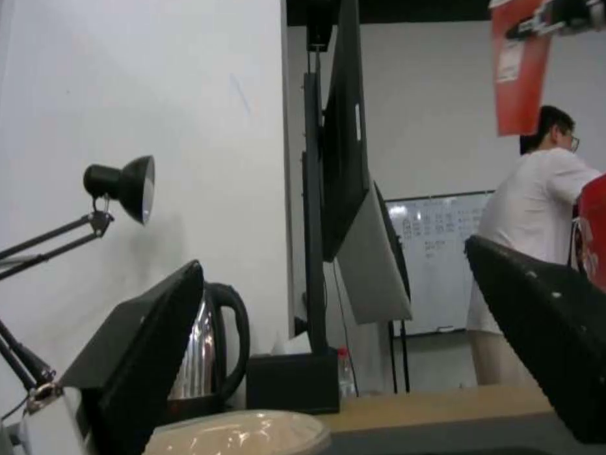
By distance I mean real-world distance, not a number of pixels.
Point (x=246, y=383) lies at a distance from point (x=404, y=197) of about 2.7m.
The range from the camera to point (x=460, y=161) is 3.1m.
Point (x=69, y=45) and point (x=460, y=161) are 3.1m apart.
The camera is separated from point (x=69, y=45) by 1.0m.
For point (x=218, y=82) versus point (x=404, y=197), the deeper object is point (x=404, y=197).
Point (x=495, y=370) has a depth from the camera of 1.3m.
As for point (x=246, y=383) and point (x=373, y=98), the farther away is point (x=373, y=98).
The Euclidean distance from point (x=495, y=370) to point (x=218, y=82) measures 1.3m.
